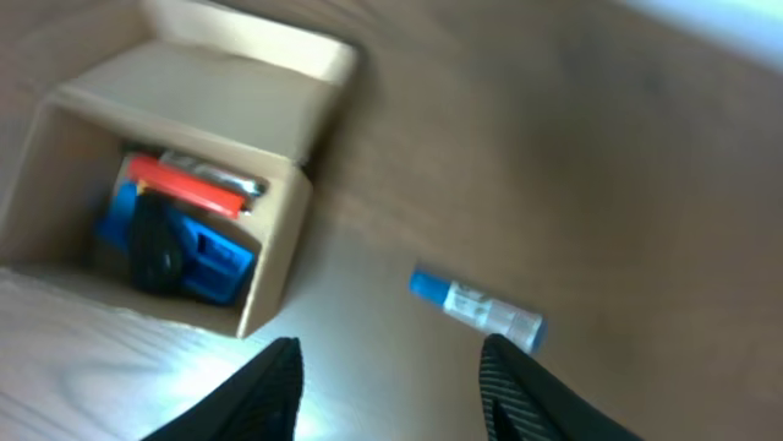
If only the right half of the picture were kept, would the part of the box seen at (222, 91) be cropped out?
yes
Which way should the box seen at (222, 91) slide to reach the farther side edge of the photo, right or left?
right
